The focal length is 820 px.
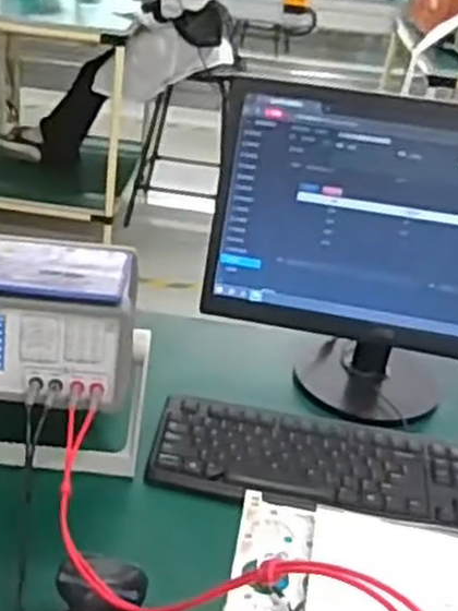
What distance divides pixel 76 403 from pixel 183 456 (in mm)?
173

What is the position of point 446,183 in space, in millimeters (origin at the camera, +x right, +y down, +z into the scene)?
(229, -124, 944)

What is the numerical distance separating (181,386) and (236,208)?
231 millimetres

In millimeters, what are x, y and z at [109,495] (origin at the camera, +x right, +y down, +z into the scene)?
(-124, 198, 824)

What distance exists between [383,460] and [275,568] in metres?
0.49

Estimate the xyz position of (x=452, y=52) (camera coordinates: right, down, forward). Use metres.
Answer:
(0.663, -0.749, 2.742)

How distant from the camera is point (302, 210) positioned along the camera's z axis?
964 mm

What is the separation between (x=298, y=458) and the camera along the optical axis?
2.883 feet

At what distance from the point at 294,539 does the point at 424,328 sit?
1.507ft

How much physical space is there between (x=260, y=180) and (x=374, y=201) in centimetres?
12.8

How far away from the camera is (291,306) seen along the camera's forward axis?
1008mm

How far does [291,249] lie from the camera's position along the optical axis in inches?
38.51

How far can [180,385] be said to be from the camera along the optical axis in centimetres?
103.5

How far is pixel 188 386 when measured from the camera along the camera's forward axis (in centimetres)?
103.6

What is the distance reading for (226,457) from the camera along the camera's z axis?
865mm

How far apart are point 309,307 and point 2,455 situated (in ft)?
1.34

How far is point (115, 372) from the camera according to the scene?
2.547 feet

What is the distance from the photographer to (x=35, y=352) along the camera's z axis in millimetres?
756
